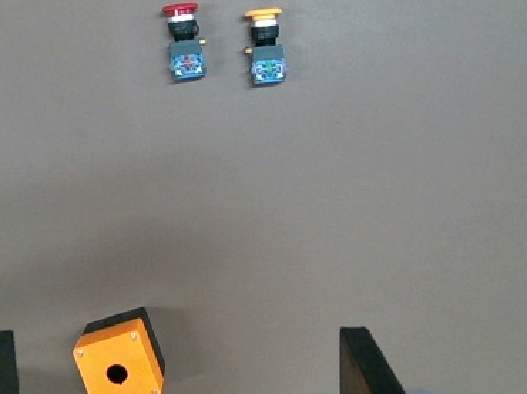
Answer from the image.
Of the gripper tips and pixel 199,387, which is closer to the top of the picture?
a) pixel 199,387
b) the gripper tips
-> b)
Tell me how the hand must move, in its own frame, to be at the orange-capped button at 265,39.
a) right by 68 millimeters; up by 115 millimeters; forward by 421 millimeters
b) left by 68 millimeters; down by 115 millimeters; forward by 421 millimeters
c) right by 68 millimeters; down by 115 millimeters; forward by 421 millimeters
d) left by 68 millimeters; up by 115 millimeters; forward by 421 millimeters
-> a)
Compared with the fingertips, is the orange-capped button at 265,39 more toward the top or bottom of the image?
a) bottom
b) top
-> b)
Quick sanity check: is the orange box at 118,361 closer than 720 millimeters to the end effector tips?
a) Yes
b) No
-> a)
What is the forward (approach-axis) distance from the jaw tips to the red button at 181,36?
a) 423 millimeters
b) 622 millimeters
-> a)
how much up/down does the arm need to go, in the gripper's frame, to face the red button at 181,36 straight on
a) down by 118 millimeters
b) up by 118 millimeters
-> b)
